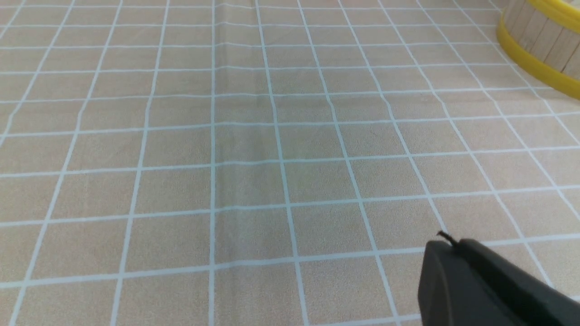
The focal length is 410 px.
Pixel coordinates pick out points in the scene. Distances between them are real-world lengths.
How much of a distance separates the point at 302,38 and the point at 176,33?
125 mm

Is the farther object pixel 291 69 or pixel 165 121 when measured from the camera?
pixel 291 69

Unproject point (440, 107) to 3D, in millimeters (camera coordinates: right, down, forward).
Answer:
(124, -51, 345)

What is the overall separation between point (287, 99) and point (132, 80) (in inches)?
5.11

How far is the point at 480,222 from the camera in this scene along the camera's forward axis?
10.38 inches

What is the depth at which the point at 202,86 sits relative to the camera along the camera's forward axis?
345 millimetres

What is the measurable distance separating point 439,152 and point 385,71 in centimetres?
10.9

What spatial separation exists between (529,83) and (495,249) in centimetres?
20.7

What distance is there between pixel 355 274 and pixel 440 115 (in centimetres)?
17.2

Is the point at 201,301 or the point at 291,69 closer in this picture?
the point at 201,301

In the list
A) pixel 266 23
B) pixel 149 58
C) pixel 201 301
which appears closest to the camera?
pixel 201 301

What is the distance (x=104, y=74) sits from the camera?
1.134 ft

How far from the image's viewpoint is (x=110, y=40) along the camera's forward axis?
0.383 meters

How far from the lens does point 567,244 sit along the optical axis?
25.6cm

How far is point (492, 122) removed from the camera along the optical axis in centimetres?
33.6

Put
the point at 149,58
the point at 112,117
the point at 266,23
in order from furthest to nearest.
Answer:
the point at 266,23
the point at 149,58
the point at 112,117

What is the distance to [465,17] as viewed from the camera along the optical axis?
18.48 inches

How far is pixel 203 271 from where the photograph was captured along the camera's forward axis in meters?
0.227

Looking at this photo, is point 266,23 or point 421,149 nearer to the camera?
point 421,149

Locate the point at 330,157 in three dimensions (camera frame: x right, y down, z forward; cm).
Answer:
(2.8, -0.8, 29.6)

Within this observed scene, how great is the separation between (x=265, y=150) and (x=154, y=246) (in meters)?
0.103

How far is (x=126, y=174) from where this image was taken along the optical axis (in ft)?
0.889

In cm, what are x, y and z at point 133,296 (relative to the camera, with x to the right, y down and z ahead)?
(-8.2, 6.7, 21.4)
